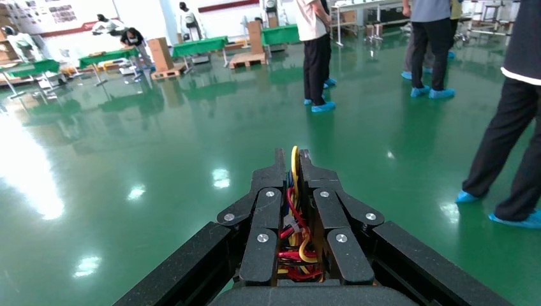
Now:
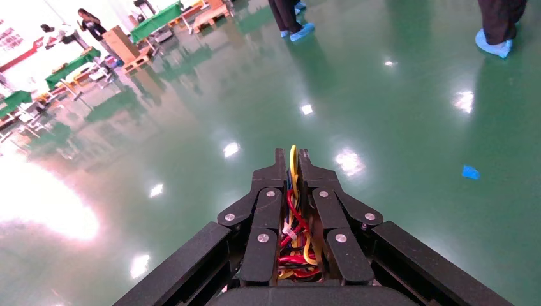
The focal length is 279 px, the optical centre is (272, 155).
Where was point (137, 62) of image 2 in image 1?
[168, 74]
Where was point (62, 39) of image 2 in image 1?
[111, 32]
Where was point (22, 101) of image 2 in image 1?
[49, 69]
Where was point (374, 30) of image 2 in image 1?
[384, 130]
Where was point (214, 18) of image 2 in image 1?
[250, 62]
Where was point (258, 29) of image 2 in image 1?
[285, 83]
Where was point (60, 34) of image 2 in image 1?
[111, 26]
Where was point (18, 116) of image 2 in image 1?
[37, 80]
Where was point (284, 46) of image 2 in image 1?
[304, 112]
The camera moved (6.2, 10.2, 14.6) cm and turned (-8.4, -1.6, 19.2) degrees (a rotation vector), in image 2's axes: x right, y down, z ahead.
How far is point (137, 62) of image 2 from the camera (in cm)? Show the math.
Same point in image 1: (168, 74)
Lens distortion: small
Corrected for the turn = (168, 74) rotated by (8.4, 1.6, -19.2) degrees = (144, 69)
Parallax in x = 144 - 137 = 7 px, too small to triangulate
Depth by eye ≈ 576.3 cm
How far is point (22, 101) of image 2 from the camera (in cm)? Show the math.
Same point in image 1: (49, 69)
Lens distortion: small
Corrected for the turn = (49, 69) rotated by (8.4, 1.6, -19.2) degrees = (31, 105)
Parallax in x = 31 - 22 = 9 px, too small to triangulate
Depth by eye ≈ 655.3 cm
